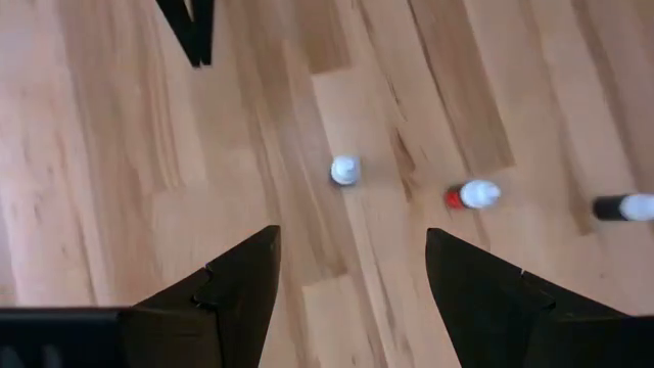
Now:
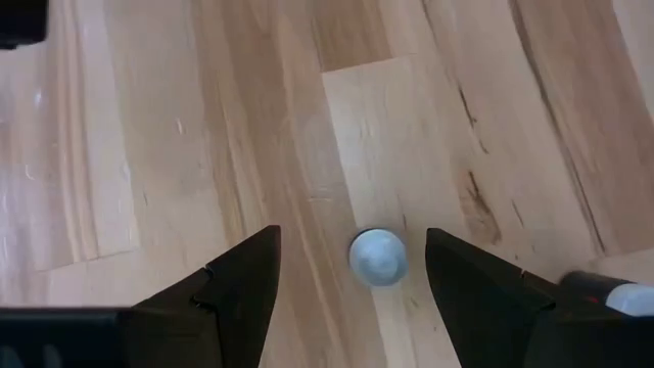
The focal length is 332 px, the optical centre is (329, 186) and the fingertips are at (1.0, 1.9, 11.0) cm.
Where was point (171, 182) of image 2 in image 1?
[225, 142]
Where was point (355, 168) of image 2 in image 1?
[333, 135]
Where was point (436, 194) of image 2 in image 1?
[378, 145]
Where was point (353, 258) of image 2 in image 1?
[331, 177]
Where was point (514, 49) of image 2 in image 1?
[417, 52]
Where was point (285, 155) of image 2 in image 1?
[293, 129]
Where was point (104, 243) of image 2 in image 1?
[184, 176]
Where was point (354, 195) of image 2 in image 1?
[333, 150]
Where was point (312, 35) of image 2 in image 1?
[304, 52]
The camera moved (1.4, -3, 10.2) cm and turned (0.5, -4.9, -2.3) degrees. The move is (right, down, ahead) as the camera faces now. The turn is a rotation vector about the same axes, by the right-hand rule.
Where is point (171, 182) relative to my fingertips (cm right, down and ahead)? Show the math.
In image 1: (225, 142)
Lens distortion: small
With the camera's turn undone = (225, 142) rotated by (-0.5, 4.9, 2.3) degrees = (257, 142)
Shift in x = 257 − 171 = 86 px
Pixels from centre = 257 − 329 = -72 px
Depth = (focal length × move right − pixels from centre × move ahead) ÷ shift = (332 × 1.4 − (-72) × 10.2) ÷ 86 = (464.8 − (-734.4)) ÷ 86 = 1199.2 ÷ 86 = 13.9 cm
Right of the camera = (x − centre x) × depth ÷ focal length = (171 − 329) × 13.9 ÷ 332 = -6.6 cm
Down from the camera = (y − centre y) × depth ÷ focal length = (182 − 186) × 13.9 ÷ 332 = -0.2 cm
From the fingertips = (right, down, depth) − fingertips = (-6.6, -0.2, 13.9) − (1.0, 1.9, 11.0) = (-7.6, -2.1, 2.9) cm
Would closing now pinch that exact spot? no
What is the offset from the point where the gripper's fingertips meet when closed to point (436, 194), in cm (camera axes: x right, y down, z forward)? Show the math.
In image 1: (378, 145)
Lens distortion: small
With the camera's turn undone = (378, 145) rotated by (-0.5, 4.9, 2.3) degrees = (409, 150)
Shift in y = 150 − 194 = -44 px
Pixels from centre = 150 − 186 = -36 px
Depth = (focal length × move down − pixels from centre × move ahead) ÷ shift = (332 × (-3) − (-36) × 10.2) ÷ (-44) = (-996 − (-367.2)) ÷ (-44) = -628.8 ÷ (-44) = 14.3 cm
Right of the camera = (x − centre x) × depth ÷ focal length = (436 − 329) × 14.3 ÷ 332 = 4.6 cm
Down from the camera = (y − centre y) × depth ÷ focal length = (194 − 186) × 14.3 ÷ 332 = 0.3 cm
From the fingertips = (right, down, depth) − fingertips = (4.6, 0.3, 14.3) − (1.0, 1.9, 11.0) = (3.6, -1.6, 3.3) cm
Would closing now pinch that exact spot? no
